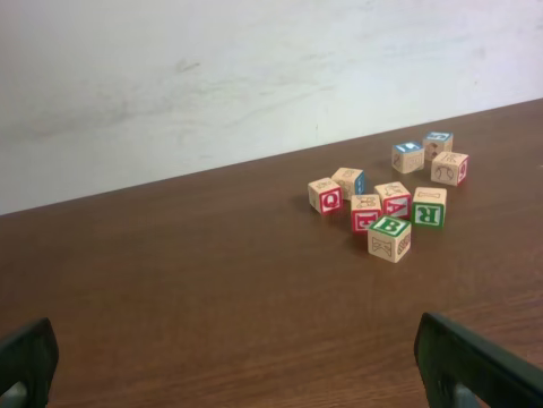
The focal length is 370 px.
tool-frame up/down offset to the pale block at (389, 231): 102mm down
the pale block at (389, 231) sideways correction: 142mm right
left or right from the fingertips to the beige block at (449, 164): right
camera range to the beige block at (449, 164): 432mm
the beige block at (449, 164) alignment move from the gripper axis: 250mm right; 76mm down
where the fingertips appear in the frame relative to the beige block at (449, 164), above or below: below
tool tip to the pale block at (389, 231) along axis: 228mm
